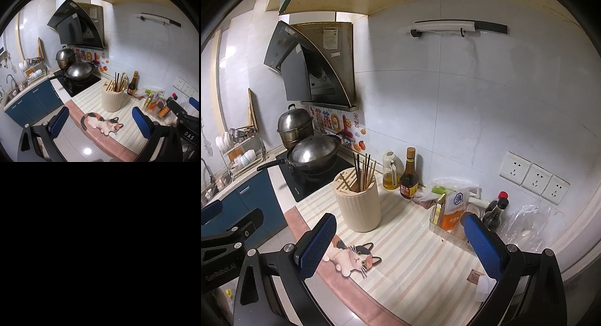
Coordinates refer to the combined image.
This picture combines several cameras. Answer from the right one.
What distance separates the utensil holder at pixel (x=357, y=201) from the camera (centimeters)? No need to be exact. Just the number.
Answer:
45
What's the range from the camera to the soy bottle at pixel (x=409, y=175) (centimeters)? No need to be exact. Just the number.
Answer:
65
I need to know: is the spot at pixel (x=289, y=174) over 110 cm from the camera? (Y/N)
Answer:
N
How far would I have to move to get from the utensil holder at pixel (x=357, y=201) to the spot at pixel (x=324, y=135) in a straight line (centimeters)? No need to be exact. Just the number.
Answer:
60
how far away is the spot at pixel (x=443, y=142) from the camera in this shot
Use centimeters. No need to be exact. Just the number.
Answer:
54
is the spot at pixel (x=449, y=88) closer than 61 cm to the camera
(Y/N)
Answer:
Y
